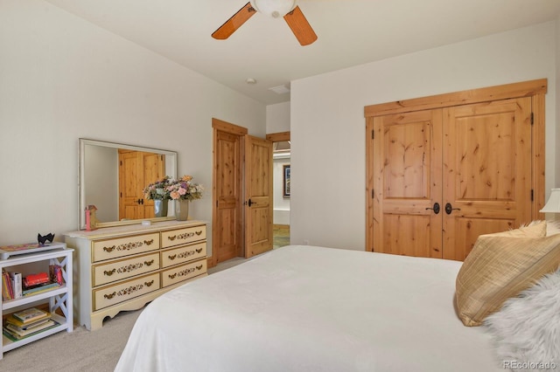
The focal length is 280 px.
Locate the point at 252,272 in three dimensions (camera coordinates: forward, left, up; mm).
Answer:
(1604, 159, -503)

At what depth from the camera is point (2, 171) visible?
2.18m

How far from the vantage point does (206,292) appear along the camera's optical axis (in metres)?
1.27

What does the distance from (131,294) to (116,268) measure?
1.03 ft

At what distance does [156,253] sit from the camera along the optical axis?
2.79 metres

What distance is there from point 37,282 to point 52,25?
2.21 meters

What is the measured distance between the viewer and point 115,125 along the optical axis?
296cm

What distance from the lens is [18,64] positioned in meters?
2.28

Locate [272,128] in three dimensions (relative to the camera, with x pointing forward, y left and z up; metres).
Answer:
(5.35, 0.14, 1.10)

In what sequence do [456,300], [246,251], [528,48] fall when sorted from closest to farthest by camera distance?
[456,300], [528,48], [246,251]

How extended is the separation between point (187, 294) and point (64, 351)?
1503 millimetres

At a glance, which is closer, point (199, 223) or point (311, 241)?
point (199, 223)

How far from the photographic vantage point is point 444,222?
3205 mm

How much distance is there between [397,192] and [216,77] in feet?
9.81

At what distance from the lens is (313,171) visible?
4.04m

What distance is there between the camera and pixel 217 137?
4.38m

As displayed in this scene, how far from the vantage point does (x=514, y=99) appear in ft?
9.52

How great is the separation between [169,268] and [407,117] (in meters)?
3.27

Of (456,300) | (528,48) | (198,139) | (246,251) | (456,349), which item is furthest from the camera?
(246,251)

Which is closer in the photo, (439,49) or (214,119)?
(439,49)

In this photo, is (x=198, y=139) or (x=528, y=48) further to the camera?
(x=198, y=139)

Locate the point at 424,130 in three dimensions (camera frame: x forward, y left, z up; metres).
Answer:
(3.33, -1.73, 0.67)

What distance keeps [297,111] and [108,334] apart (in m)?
3.45
